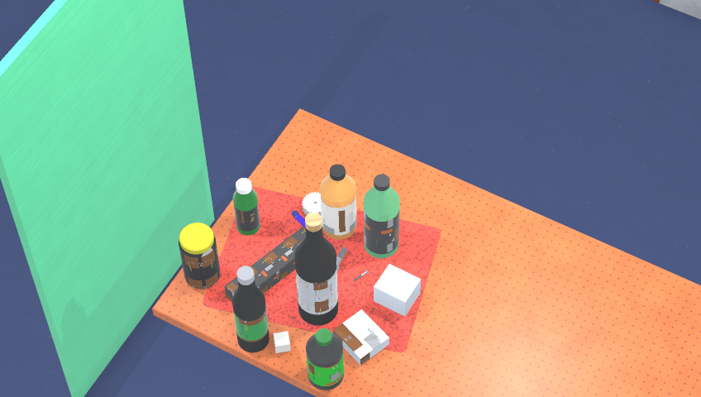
**For this image, is the bottle at (316,275) less than 7.1 meters away from the camera?
(1) Yes
(2) No**
1

**For my depth test, please say which of the box at (361,337) and the spot at (351,126) is the farther object.
(1) the box at (361,337)
(2) the spot at (351,126)**
2

**what depth is the spot at (350,179) at
(1) 5.9 meters
(2) 3.1 meters**
2

**Need depth of the spot at (376,207) from the camera.
(1) 3.0 meters
(2) 2.0 meters
(3) 0.9 meters
(4) 1.3 meters**
1

**If you stretched a string from the bottle at (316,275) straight to the box at (361,337), how long would it be?
(1) 0.3 meters
(2) 0.2 meters**
2

